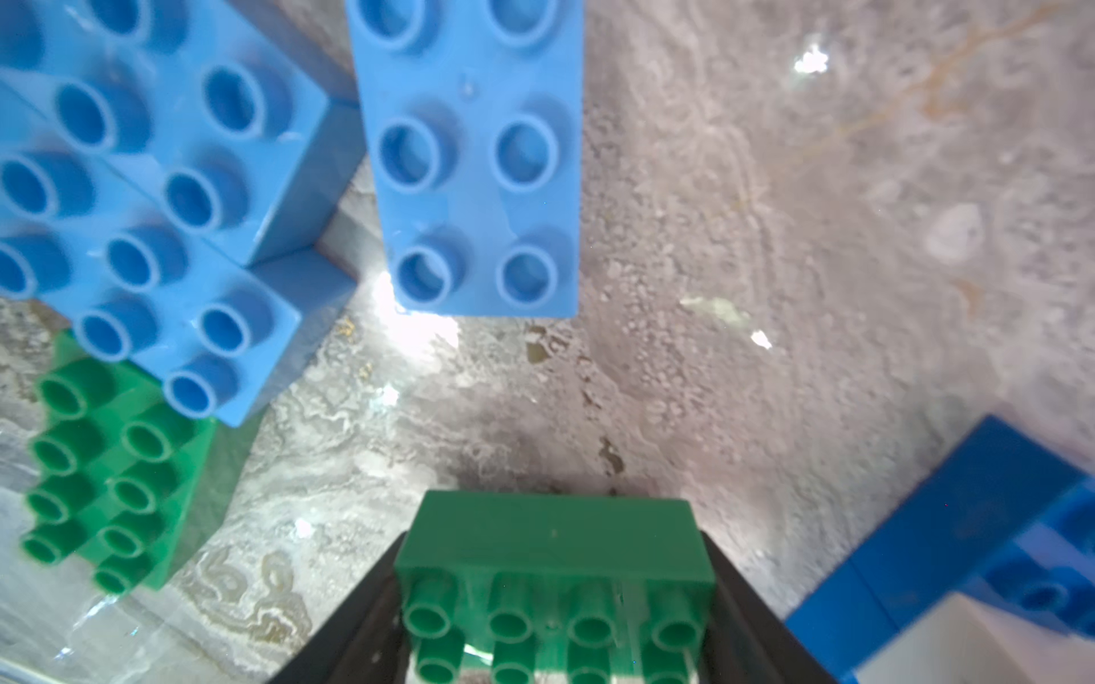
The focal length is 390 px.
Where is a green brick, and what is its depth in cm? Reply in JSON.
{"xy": [131, 497], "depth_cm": 8.3}
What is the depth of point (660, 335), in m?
0.086
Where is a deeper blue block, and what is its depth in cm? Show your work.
Location: (469, 72)
Opposite edges: (371, 158), (579, 158)
Size in the image = 579 - 371 = 208 px
Real size ≈ 2.9 cm
Distance = focal length · real size / size in the image = 390 · 2.9 / 208 = 5.4 cm
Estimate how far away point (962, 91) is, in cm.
6.6
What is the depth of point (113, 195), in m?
0.061
